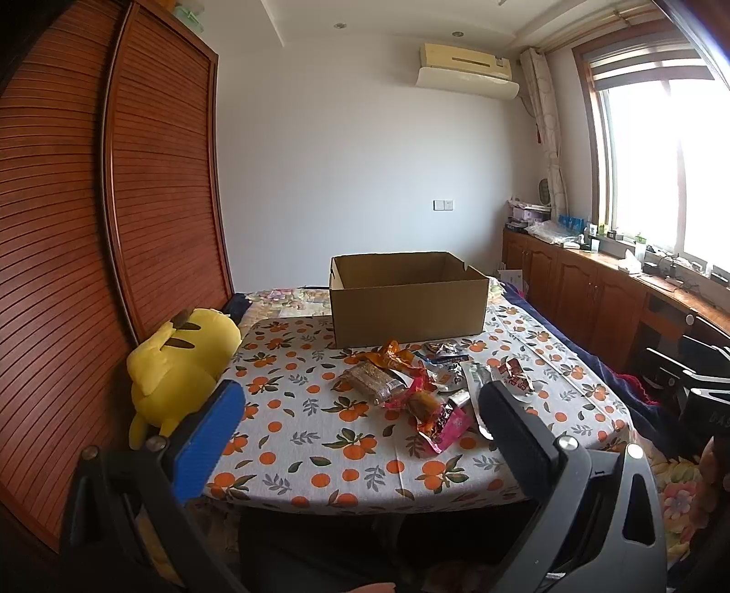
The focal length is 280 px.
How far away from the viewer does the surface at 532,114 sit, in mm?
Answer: Around 1768 millimetres.
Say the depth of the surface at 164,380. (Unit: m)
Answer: Somewhere near 0.504 metres.
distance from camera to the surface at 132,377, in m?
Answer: Somewhere near 0.472 metres.
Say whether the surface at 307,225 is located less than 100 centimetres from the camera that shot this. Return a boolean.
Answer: False
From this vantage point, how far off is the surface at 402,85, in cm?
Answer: Roughly 173.8 centimetres from the viewpoint.
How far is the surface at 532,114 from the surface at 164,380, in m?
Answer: Roughly 3.025 metres.
